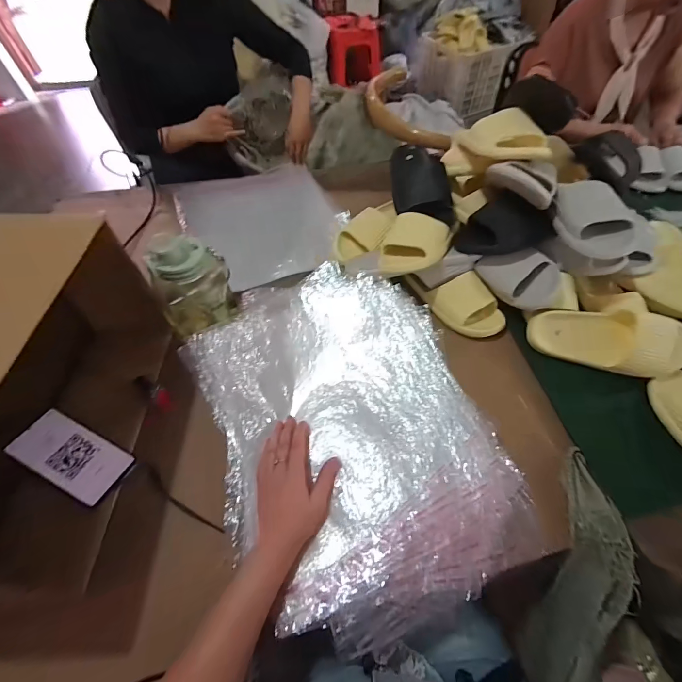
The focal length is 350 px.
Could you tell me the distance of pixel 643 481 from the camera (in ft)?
1.631

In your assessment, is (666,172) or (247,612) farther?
(666,172)

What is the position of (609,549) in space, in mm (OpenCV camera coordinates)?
(341, 263, 435)

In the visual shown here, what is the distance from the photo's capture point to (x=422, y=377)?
0.538 metres

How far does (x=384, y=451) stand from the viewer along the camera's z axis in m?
0.491

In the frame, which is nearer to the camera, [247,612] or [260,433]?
[247,612]

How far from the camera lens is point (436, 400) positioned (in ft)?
1.689

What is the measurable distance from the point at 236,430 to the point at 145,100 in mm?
1023

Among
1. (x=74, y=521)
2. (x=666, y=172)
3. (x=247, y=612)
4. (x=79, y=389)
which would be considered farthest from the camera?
(x=666, y=172)

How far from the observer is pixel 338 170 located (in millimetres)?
970

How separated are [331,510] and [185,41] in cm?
124.6

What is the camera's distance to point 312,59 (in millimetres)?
2106

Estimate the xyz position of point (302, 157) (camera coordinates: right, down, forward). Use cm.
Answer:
(-11.0, -54.7, 102.8)

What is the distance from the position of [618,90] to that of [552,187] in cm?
79.2

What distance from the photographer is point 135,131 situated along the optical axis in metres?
1.012

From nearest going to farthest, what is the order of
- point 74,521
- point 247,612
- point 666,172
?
point 247,612 < point 74,521 < point 666,172

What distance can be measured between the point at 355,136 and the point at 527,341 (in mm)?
799

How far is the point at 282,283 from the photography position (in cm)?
68.4

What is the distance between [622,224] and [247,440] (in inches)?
26.90

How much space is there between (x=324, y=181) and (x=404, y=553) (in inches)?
33.52

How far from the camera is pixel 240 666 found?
38.4 centimetres

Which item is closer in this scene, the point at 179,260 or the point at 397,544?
the point at 397,544

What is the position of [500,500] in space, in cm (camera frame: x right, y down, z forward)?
(21.2, 20.9, 46.0)
